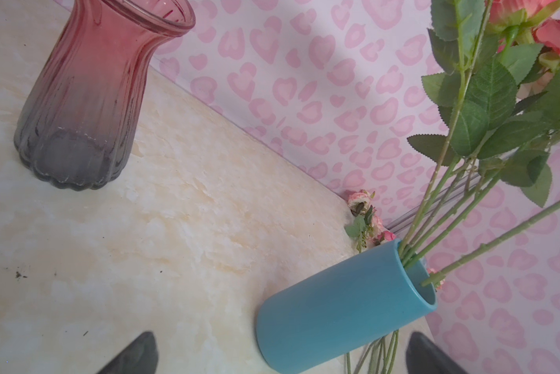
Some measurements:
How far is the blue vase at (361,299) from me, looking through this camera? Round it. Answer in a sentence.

Along the camera's viewing axis, the blue vase at (361,299) is 11 in out.

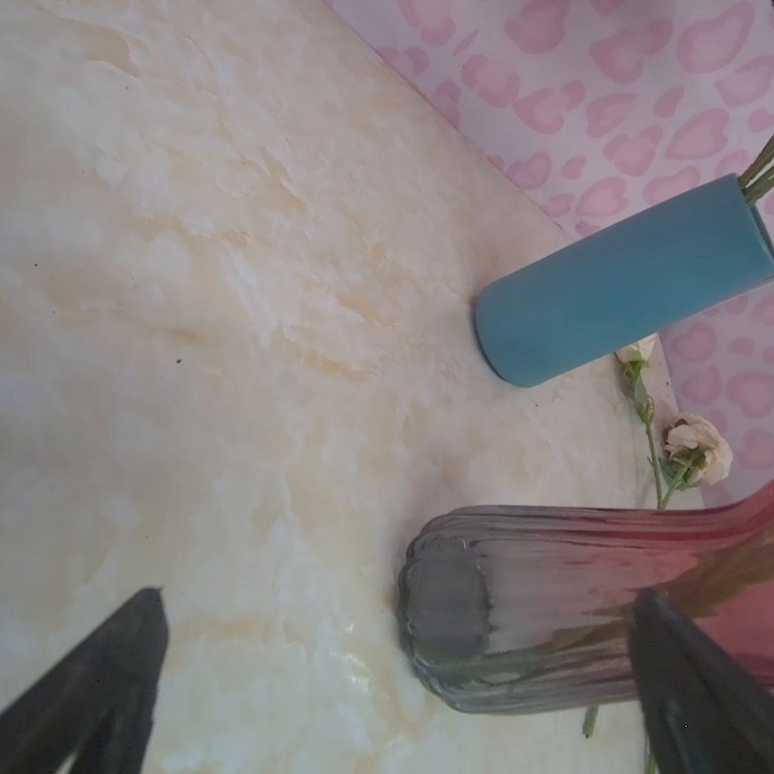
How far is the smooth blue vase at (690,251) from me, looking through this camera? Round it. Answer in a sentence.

Along the camera's viewing axis, the smooth blue vase at (690,251) is 13 in out.

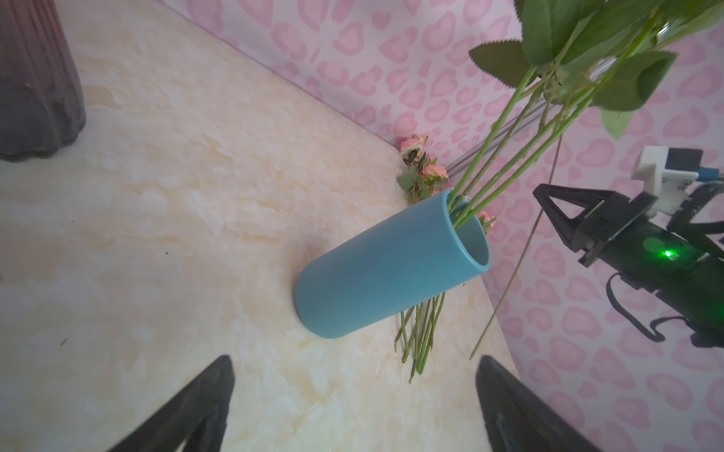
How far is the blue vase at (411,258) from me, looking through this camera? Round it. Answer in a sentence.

Along the camera's viewing axis, the blue vase at (411,258) is 8 in out.

